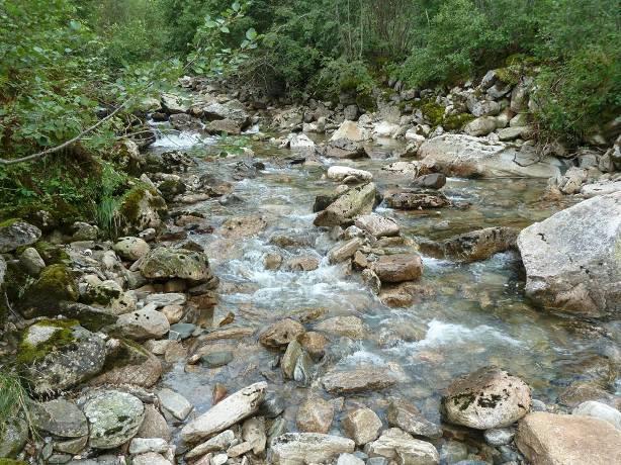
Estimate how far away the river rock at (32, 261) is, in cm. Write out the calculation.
Endpoints: (23, 250), (40, 272)
True size ≈ 28.4 cm
Size in pixels = √((40 - 23)² + (272 - 250)²) = 28 px
Focal length ≈ 450 px
Depth = focal length × true size / size in pixels = 450 × 28.4 / 28 = 456.4 cm
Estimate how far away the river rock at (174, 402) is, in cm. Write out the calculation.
Endpoints: (156, 393), (190, 413)
True size ≈ 33.4 cm
Size in pixels = √((190 - 156)² + (413 - 393)²) = 39 px
Depth = focal length × true size / size in pixels = 450 × 33.4 / 39 = 385.4 cm
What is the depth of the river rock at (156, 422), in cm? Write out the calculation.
Endpoints: (151, 404), (151, 438)
True size ≈ 26.3 cm
Size in pixels = 438 - 404 = 34 px
Depth = focal length × true size / size in pixels = 450 × 26.3 / 34 = 348.1 cm
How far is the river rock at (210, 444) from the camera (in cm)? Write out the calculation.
Endpoints: (185, 459), (235, 434)
True size ≈ 41.6 cm
Size in pixels = √((235 - 185)² + (459 - 434)²) = 56 px
Depth = focal length × true size / size in pixels = 450 × 41.6 / 56 = 334.3 cm
